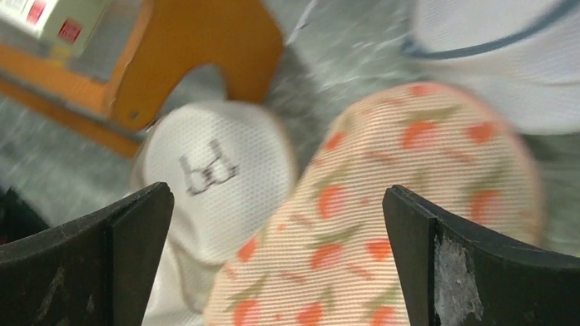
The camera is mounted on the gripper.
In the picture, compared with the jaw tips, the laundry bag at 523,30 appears higher.
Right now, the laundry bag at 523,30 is 0.196 metres from the gripper tips.
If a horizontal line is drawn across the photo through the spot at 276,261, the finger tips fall above it.
